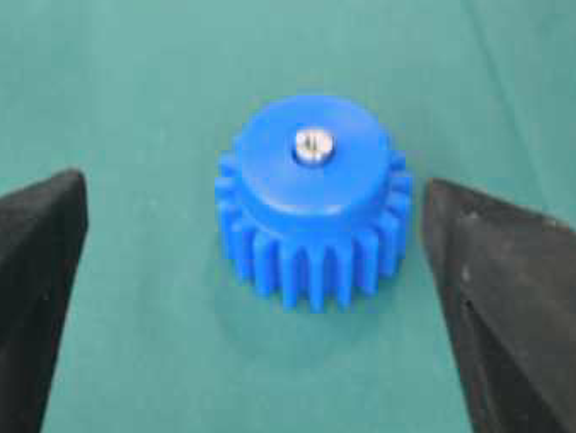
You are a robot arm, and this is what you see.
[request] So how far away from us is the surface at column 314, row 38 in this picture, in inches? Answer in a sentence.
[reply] From the lens, the surface at column 314, row 38 is about 17.3 in away.
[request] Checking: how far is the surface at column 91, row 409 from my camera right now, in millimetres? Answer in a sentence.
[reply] Relative to the camera, the surface at column 91, row 409 sits at a depth of 347 mm.
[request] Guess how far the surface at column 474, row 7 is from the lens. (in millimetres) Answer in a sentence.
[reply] Along the camera's viewing axis, the surface at column 474, row 7 is 447 mm out.
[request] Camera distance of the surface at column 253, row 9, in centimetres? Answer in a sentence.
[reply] The surface at column 253, row 9 sits 44.9 cm from the camera.
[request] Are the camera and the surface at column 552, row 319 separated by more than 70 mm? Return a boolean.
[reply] True
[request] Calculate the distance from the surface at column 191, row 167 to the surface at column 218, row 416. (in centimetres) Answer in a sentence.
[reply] A straight line from the surface at column 191, row 167 to the surface at column 218, row 416 would be 9.9 cm long.
